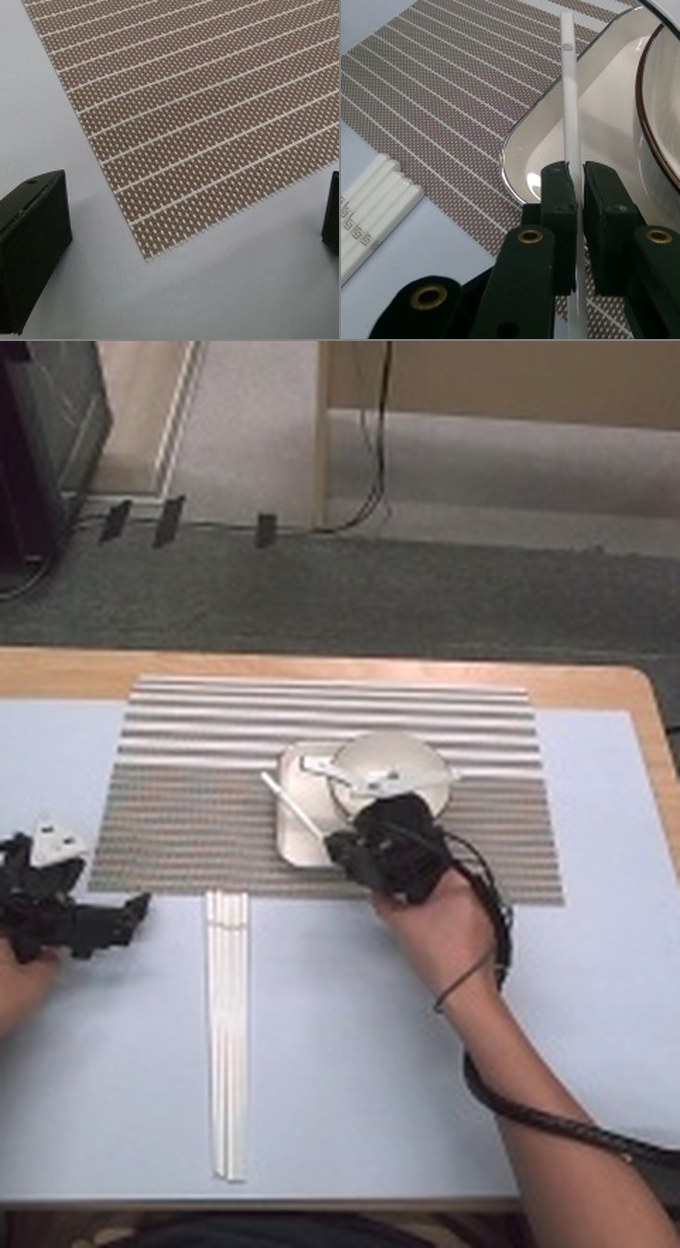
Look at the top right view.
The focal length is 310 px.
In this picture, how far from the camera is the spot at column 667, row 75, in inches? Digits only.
4.4
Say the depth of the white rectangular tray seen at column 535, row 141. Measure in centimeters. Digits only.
16.2
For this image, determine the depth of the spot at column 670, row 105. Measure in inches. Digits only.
4.8
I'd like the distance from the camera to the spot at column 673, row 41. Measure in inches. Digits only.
4.0
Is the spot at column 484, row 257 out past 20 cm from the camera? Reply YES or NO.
NO
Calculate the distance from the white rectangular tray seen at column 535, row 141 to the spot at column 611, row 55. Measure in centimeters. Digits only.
7.5
